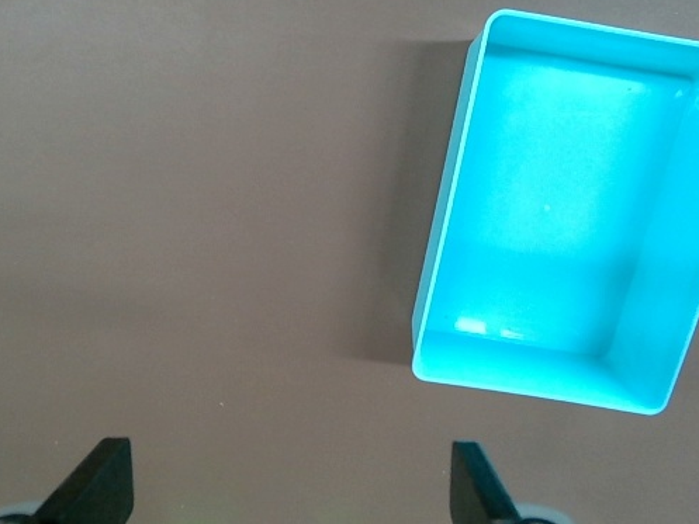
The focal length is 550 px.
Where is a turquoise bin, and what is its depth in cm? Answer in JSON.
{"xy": [605, 142], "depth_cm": 53.5}
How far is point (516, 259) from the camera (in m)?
0.569
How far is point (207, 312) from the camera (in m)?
0.600
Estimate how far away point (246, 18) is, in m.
0.520
